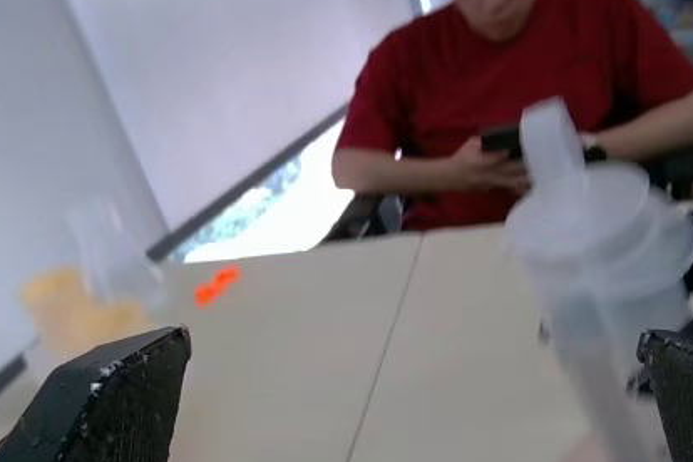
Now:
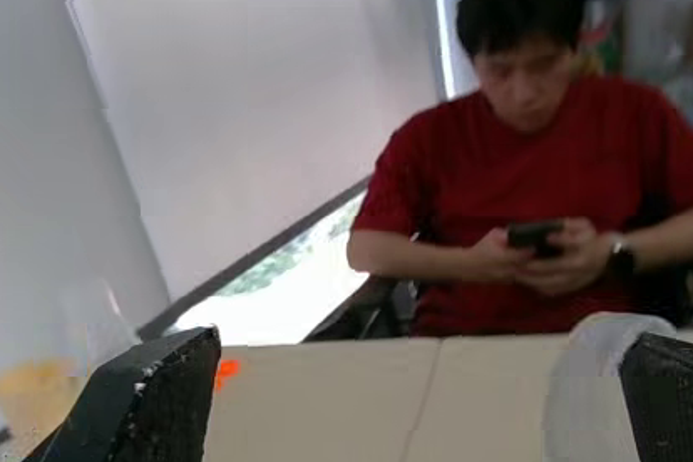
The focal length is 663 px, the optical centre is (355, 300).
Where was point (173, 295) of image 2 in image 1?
[170, 223]
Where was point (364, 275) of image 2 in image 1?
[350, 193]
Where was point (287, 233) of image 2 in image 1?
[274, 162]
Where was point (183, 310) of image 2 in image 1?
[182, 237]
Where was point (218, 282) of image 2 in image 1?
[212, 211]
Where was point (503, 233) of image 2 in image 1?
[478, 140]
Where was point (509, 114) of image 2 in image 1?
[481, 24]
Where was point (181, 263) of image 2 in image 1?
[175, 193]
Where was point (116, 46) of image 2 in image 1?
out of view
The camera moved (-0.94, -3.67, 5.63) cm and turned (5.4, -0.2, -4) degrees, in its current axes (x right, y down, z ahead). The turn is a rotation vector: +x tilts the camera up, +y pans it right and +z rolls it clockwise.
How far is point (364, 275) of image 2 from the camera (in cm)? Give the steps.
Same point in image 1: (350, 193)
Lens distortion: small
With the camera's turn undone = (350, 193) rotated by (-5.4, 0.2, 4) degrees = (358, 256)
Parallax in y = 256 − 275 = -19 px
Pixels from centre = 256 − 300 = -44 px
Depth = (focal length × move down − pixels from centre × move ahead) ÷ parallax = (663 × (-3.67) − (-44) × 5.63) ÷ (-19) = (-2433.21 − (-247.72)) ÷ (-19) = -2185.49 ÷ (-19) = 115.0 cm
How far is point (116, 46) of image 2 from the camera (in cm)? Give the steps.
Same point in image 1: out of view, so can't triangulate
Depth by eye ≈ 90.2 cm
